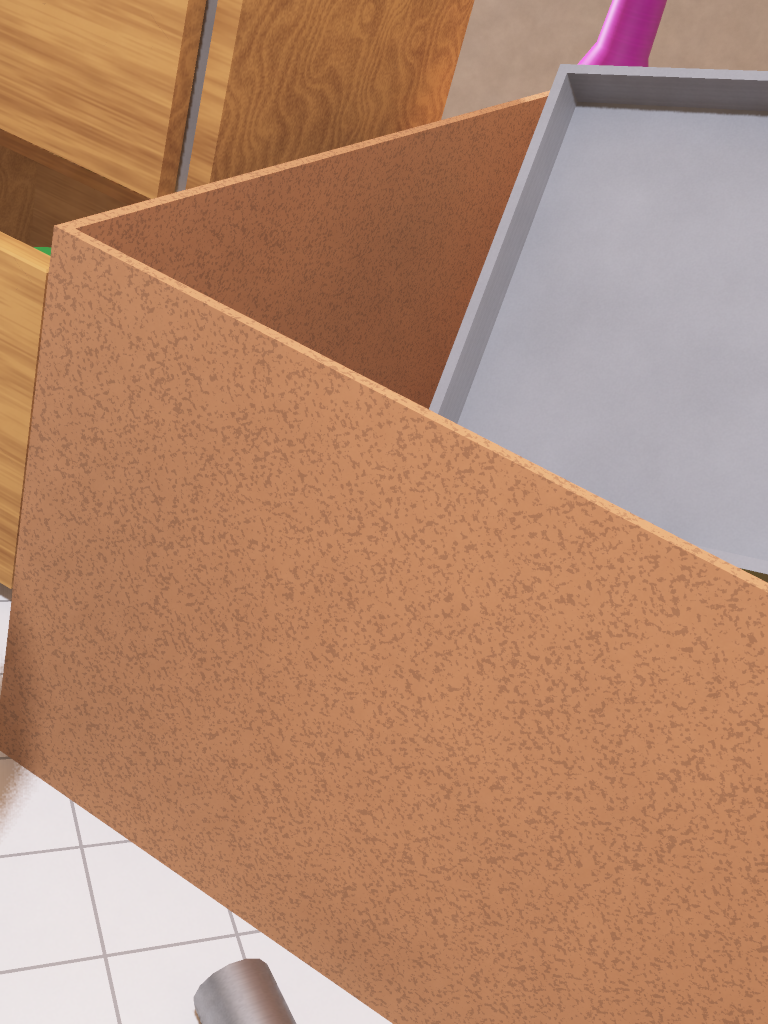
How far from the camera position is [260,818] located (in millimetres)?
422

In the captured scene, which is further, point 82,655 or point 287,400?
point 82,655

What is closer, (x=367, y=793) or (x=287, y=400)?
(x=287, y=400)

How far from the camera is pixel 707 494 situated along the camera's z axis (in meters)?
0.387

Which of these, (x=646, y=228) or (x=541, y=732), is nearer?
(x=541, y=732)

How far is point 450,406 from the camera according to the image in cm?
42.4

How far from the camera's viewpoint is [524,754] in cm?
35.4

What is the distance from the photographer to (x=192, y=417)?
36.8cm

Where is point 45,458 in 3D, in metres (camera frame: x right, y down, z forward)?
(-0.112, -0.018, 0.407)

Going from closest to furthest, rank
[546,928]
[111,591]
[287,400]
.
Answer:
[287,400], [546,928], [111,591]

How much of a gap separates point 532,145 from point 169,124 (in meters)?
0.146

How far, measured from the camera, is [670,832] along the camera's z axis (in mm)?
339

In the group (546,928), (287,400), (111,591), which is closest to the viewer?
(287,400)

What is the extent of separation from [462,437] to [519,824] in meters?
0.121

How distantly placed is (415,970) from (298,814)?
0.065 metres

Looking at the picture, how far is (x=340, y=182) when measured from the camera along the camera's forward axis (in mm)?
501

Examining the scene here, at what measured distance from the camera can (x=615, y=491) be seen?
1.311 feet

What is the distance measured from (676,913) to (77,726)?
22.4cm

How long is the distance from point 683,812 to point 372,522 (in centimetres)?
11.6

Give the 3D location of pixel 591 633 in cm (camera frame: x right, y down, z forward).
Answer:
(5.5, 3.2, 32.7)

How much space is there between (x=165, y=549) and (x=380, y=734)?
9.0 cm

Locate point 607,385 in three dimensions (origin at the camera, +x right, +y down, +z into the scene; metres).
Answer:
(0.075, -0.043, 0.415)

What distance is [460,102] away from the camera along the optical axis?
347.1 centimetres
